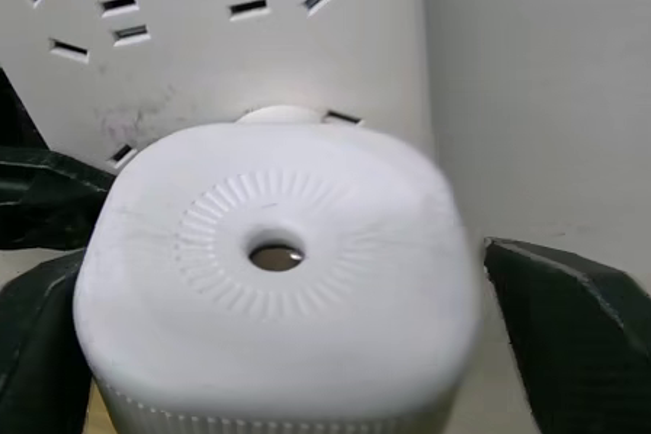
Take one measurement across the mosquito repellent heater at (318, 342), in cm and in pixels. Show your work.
Real size ≈ 5.2 cm
Endpoints: (83, 259), (457, 391)
Apparent size = sqrt((457 - 83)^2 + (391 - 259)^2) = 397 px
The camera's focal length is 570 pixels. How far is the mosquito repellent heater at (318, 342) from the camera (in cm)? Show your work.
Depth = focal length * real size / apparent size = 570 * 5.2 / 397 = 7.5 cm
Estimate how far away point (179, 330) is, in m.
0.073
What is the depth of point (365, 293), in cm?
7.5
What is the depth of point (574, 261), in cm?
8.2
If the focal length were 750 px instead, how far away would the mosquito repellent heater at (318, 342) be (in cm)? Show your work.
Depth = focal length * real size / apparent size = 750 * 5.2 / 397 = 9.8 cm
